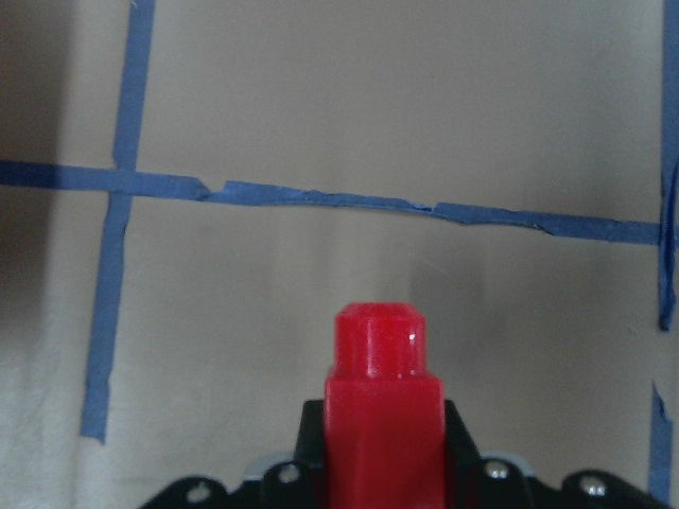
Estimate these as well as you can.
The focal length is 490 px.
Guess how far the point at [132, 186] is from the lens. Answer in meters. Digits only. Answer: 0.204
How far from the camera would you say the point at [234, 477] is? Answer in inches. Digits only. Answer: 7.8
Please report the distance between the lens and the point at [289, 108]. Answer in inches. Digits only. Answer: 8.3
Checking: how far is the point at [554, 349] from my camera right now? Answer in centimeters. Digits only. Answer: 21.3
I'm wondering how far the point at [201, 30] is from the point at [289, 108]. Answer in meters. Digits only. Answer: 0.051
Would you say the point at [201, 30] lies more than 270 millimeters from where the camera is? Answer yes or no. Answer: No
